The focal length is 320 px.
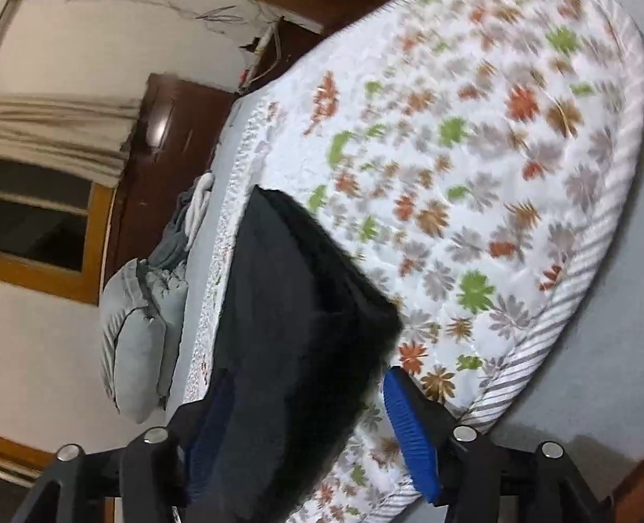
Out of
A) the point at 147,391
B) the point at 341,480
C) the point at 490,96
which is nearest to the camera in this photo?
the point at 490,96

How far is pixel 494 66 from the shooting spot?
0.092 metres

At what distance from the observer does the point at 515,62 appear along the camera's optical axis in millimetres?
84

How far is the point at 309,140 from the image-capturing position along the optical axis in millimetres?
281

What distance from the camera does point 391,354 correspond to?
0.124 m

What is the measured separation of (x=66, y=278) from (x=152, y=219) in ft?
3.214

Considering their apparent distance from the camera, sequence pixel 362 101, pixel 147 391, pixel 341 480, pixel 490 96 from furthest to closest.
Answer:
pixel 147 391 > pixel 362 101 > pixel 341 480 > pixel 490 96

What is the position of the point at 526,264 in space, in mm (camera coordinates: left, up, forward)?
(-62, 0, 82)

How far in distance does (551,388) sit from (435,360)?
43 mm

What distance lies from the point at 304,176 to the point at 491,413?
226 mm

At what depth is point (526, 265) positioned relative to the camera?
82mm

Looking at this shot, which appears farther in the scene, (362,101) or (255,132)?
(255,132)

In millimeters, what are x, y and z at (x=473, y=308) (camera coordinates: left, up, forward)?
(-50, -14, 94)

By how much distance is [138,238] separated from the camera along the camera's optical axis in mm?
1848

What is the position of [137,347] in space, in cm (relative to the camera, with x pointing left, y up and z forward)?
(83.8, -37.7, 122.7)

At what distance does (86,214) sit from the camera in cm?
180.6

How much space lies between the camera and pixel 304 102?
34.2 centimetres

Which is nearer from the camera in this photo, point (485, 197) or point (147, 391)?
point (485, 197)

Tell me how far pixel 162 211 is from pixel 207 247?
41.34 inches

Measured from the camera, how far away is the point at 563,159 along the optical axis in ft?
0.237

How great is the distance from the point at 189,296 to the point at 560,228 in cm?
131.6

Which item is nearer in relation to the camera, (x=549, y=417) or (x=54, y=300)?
(x=549, y=417)

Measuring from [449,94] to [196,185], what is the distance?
140.2 centimetres
